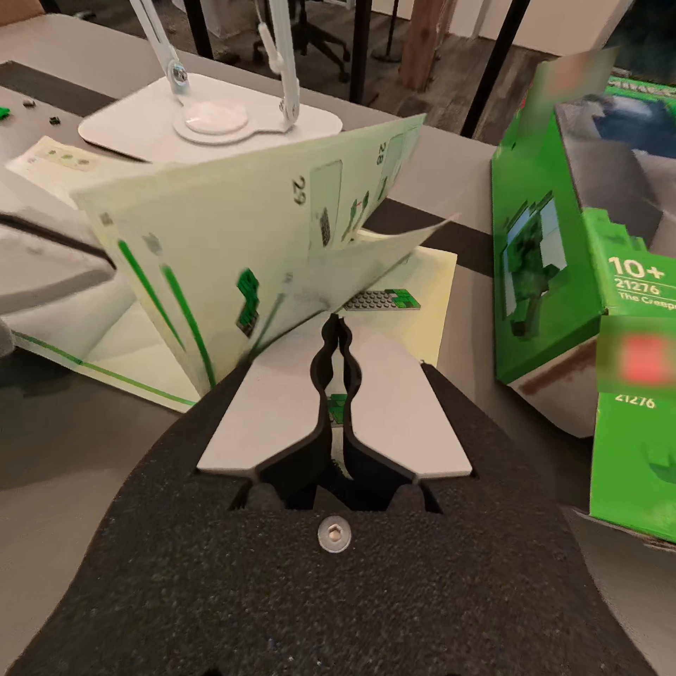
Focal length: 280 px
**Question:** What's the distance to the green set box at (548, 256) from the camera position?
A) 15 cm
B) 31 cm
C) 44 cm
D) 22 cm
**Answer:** A

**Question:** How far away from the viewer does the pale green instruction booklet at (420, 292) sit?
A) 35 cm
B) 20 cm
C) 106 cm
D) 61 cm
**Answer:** B

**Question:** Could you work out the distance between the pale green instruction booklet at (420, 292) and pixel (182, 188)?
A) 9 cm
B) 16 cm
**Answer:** B

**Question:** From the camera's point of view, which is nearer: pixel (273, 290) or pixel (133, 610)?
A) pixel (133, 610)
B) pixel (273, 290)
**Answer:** A

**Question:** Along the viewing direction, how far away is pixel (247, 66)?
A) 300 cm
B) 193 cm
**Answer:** B

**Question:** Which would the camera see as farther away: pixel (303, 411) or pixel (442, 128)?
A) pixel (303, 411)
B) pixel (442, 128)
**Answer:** B

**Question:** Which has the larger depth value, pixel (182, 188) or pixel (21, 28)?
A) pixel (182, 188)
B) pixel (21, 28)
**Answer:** B

